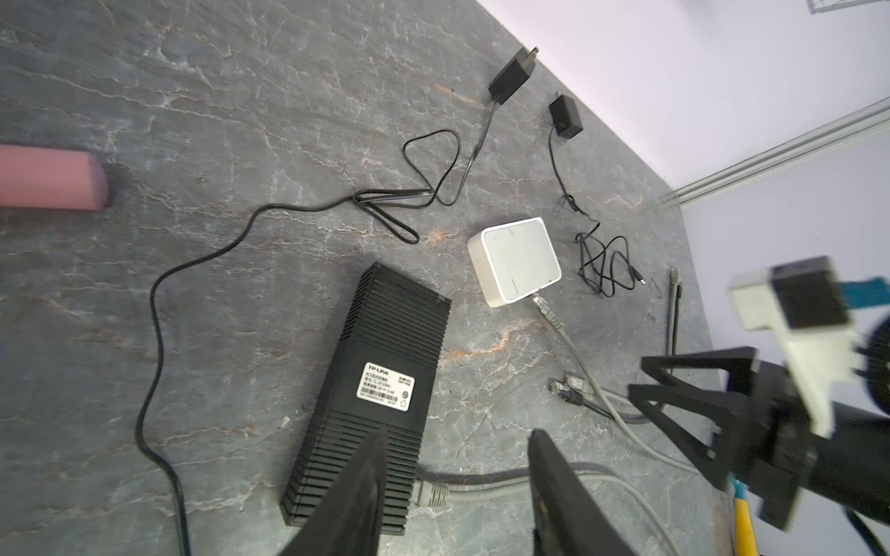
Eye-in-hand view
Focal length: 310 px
Operator: Quick one: is the gripper right or left of the small white box @ column 511, row 249 in the frame?
Robot: left
Operator: What vertical direction in the picture is the small white box @ column 511, row 249 from the black plug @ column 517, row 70, up or down?
Robot: down
Operator: To narrow the gripper's gap from the black plug, is a move to the left or to the right needed?
Robot: right
